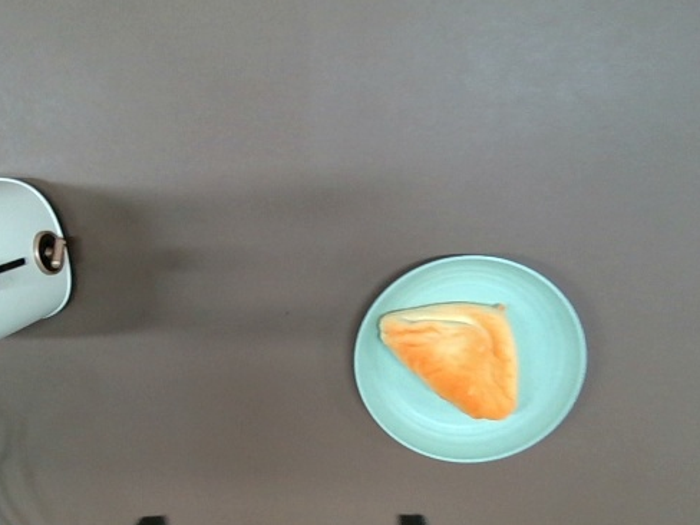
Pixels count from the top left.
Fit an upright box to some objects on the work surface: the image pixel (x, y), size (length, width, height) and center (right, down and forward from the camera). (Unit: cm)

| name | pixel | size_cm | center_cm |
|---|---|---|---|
| light green plate | [548, 330] | [20.0, 19.0, 1.8] | [10.7, 9.1, 50.1] |

